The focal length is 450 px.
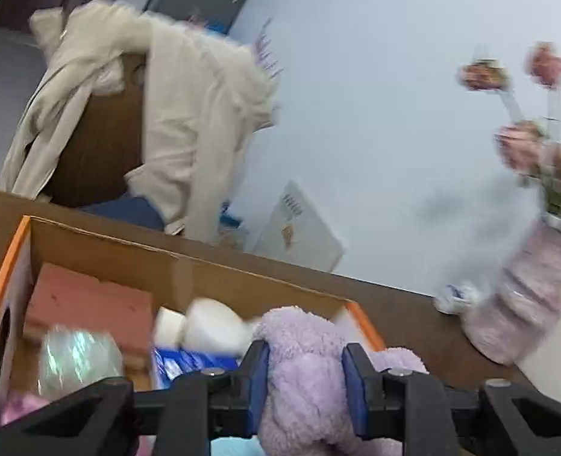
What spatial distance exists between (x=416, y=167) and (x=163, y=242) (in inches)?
28.64

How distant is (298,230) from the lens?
4.591 feet

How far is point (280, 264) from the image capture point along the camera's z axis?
603mm

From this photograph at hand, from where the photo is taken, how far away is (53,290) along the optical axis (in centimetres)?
31.2

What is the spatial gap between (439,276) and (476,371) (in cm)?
33.2

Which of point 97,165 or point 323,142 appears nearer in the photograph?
point 97,165

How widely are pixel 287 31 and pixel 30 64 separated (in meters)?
2.35

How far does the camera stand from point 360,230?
1173mm

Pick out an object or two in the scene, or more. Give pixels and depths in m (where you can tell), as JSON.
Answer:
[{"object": "pink block", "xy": [87, 308], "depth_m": 0.315}, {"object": "shiny bag", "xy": [76, 359], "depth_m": 0.252}, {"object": "white soft toy", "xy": [214, 318], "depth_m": 0.374}, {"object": "beige coat", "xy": [178, 112], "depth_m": 0.930}, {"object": "fluffy lilac towel", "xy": [311, 382]}]

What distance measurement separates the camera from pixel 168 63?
2.922ft

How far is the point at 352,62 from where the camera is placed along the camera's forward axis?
1402 mm

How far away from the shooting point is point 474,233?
863 mm

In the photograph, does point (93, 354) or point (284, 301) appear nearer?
point (93, 354)

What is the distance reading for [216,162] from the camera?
978 mm

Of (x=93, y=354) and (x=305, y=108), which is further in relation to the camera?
(x=305, y=108)

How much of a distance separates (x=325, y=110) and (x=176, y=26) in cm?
68.4

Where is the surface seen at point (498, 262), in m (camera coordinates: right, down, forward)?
(0.417, 0.065, 0.794)

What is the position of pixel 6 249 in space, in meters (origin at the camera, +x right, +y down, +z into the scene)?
(-0.253, 0.018, 0.361)
